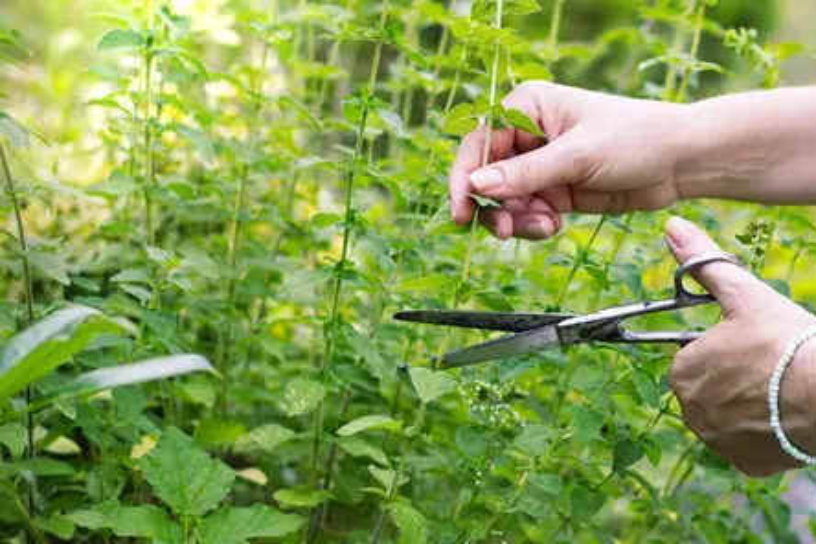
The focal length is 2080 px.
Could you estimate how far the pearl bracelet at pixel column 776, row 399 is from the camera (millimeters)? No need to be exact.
1013 millimetres
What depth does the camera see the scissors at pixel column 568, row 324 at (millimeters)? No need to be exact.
1044 millimetres
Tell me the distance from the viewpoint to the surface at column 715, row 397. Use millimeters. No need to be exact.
1039 millimetres
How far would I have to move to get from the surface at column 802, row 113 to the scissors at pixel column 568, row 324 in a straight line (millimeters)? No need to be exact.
218 millimetres
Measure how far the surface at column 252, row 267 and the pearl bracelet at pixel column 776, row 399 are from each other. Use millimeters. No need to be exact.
339 millimetres
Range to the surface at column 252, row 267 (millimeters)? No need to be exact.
1186 millimetres
